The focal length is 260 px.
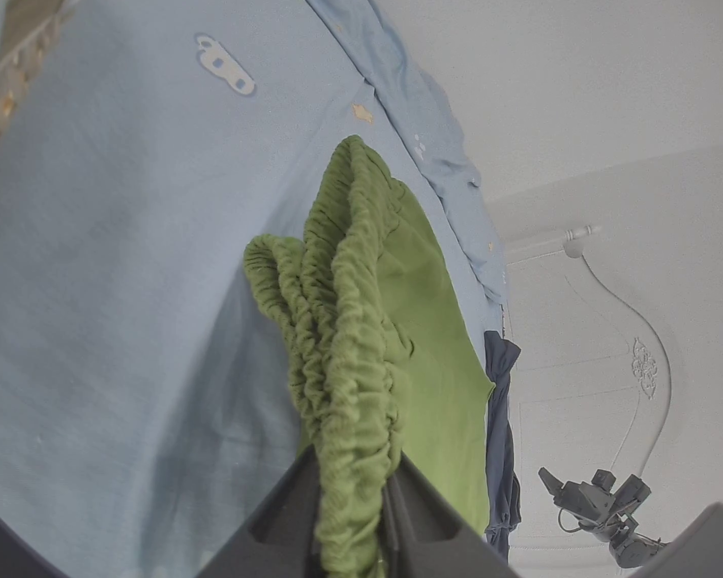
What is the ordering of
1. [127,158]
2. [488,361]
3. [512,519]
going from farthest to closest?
[488,361] → [512,519] → [127,158]

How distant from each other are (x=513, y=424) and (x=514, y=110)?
151.9 cm

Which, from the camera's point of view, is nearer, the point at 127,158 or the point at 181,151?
the point at 127,158

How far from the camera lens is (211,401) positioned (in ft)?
0.265

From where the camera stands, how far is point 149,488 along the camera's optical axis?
0.052 m

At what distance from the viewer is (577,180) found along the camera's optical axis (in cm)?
132.0

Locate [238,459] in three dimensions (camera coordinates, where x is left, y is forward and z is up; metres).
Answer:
(0.047, 0.082, -0.065)

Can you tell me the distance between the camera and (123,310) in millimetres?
65

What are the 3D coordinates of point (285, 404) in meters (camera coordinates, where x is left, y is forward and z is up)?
(0.034, 0.109, -0.052)

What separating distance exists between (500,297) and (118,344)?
0.905 m

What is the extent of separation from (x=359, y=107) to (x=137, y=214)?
296 mm

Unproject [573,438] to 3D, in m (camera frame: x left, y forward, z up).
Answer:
(-0.759, 0.695, -0.515)

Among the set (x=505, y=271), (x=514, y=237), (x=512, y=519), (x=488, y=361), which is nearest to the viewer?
(x=512, y=519)

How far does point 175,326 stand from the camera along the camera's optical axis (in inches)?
3.05

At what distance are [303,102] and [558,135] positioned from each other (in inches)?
67.55

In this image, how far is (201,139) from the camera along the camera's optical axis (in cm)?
10.2

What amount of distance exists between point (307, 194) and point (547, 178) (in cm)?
188.0

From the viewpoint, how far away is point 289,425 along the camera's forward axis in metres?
0.107

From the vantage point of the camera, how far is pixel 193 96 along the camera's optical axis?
3.98 inches

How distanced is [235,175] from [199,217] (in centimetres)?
3.4

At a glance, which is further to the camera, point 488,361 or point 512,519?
point 488,361

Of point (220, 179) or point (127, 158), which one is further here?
point (220, 179)

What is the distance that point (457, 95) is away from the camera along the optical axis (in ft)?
3.802
